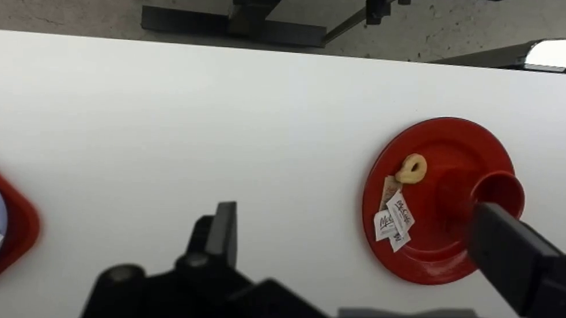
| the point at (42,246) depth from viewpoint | 54.5 centimetres |
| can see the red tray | yes |
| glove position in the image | glove not visible |
